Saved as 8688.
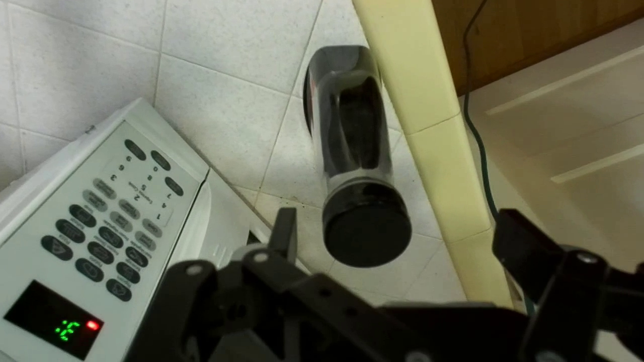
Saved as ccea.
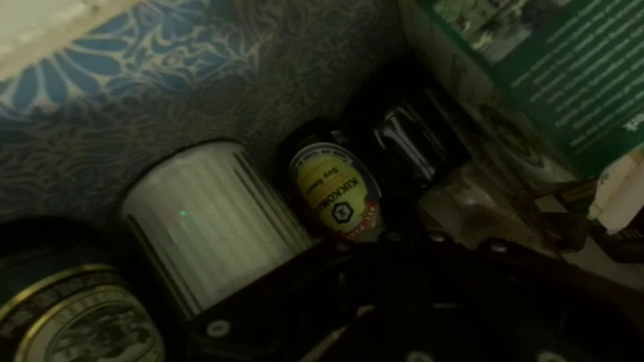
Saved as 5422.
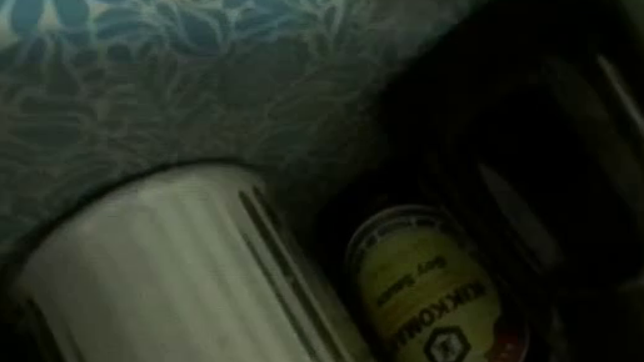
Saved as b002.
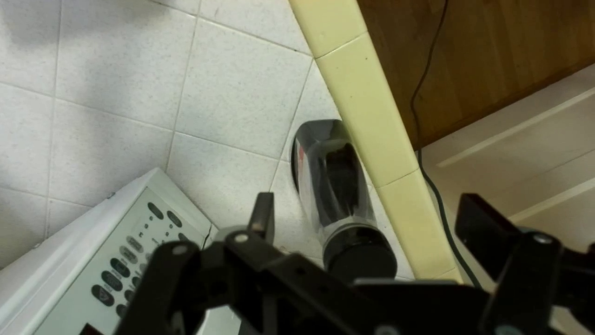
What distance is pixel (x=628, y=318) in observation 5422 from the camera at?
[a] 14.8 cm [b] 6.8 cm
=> a
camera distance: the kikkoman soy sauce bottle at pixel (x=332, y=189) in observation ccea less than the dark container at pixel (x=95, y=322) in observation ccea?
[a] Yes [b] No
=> b
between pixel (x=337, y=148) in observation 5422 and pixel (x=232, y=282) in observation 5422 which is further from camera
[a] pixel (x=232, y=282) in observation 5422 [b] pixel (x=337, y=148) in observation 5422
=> b
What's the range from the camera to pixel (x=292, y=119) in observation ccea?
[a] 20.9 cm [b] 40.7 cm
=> a
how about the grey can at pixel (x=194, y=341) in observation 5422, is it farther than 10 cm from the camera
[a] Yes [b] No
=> a
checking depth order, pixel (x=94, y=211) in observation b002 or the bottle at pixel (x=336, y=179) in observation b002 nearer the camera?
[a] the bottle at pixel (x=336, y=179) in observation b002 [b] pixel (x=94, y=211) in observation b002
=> a
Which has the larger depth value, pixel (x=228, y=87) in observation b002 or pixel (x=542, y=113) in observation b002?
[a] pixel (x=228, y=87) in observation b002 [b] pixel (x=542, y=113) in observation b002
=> b
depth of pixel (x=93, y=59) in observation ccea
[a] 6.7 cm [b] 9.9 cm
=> b
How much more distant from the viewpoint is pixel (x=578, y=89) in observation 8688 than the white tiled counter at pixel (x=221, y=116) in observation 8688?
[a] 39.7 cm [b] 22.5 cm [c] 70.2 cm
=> c
